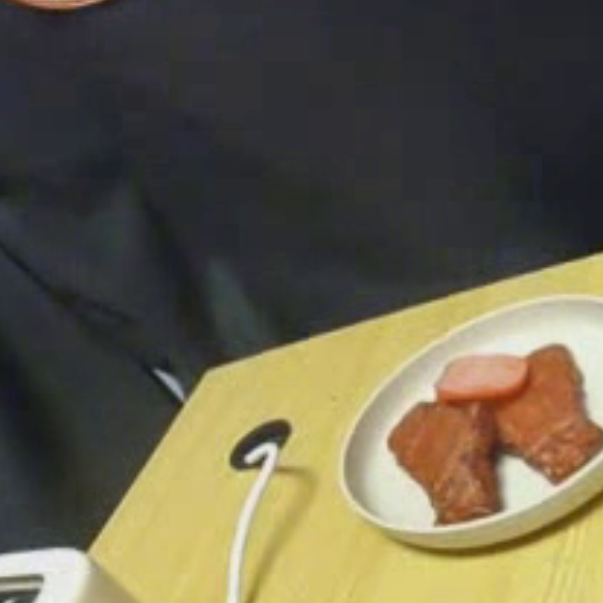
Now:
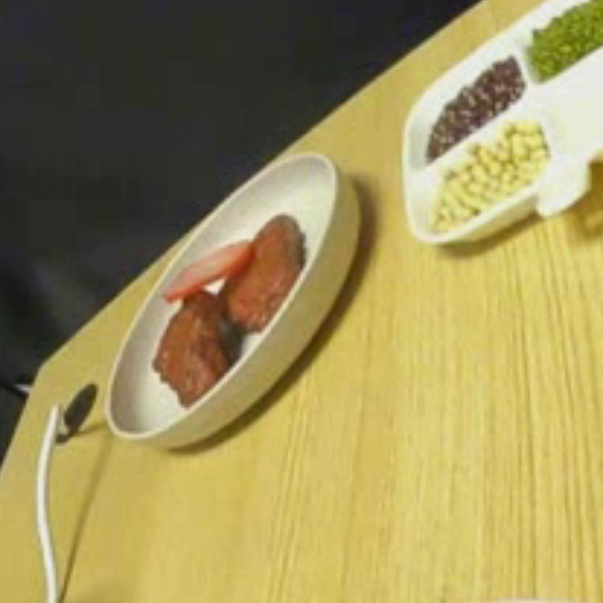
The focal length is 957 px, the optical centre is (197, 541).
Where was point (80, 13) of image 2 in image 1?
[409, 54]
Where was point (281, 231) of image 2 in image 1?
[559, 364]
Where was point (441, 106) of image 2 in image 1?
out of view
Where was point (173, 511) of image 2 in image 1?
out of view
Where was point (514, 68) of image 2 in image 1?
out of view
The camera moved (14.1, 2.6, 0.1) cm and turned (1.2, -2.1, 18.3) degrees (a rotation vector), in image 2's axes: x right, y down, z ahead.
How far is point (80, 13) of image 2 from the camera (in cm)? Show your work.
Match in image 1: (409, 54)
Lens distortion: too large to triangulate
Depth ≈ 65.8 cm
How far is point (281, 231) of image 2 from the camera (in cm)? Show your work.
Match in image 1: (559, 364)
Lens distortion: too large to triangulate
Depth ≈ 50.9 cm
